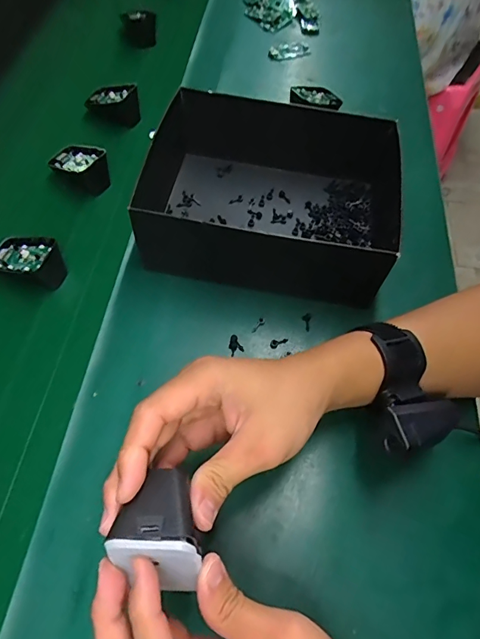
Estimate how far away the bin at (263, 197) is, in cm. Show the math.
Edges: (140, 173), (400, 218)
Real size ≈ 27.1 cm
Size in the image = sqrt((400 - 140)^2 + (218 - 173)^2) = 264 px
Focal length ≈ 430 px
Distance from the camera = focal length * real size / size in the image = 430 * 27.1 / 264 = 44.1 cm
